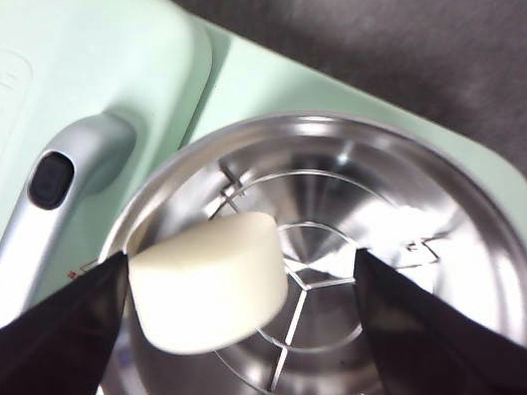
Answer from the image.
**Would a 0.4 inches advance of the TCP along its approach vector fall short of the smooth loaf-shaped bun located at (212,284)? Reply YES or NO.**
YES

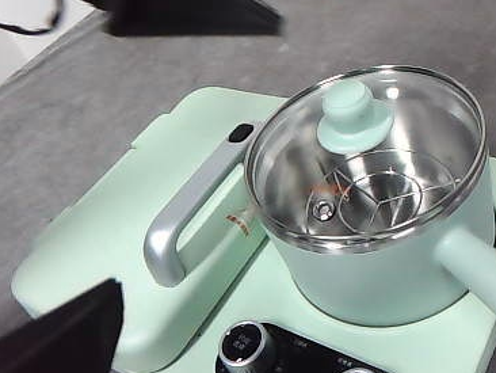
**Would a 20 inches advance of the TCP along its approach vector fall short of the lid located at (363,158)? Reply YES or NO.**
NO

